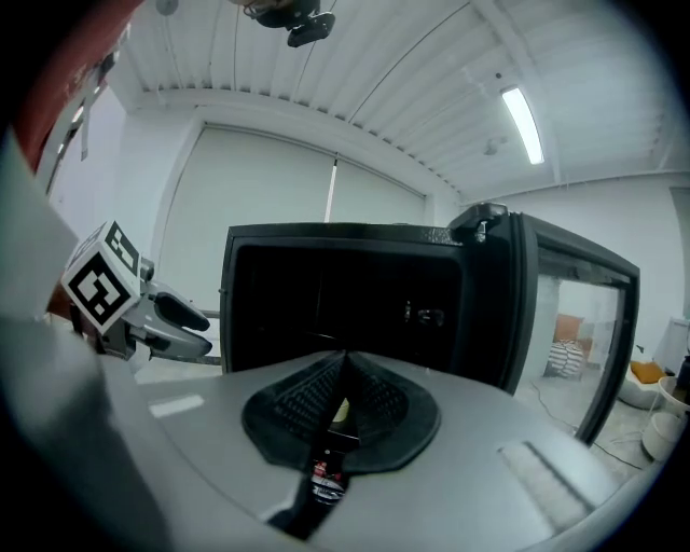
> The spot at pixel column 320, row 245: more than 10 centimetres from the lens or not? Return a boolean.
true
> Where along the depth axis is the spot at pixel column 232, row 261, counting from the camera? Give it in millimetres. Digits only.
232
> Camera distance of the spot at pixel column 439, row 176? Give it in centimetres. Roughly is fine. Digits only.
243
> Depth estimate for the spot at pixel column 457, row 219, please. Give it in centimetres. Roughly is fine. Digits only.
15
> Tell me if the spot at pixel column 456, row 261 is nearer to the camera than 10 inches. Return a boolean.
true
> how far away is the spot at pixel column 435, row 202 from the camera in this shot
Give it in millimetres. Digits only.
2499
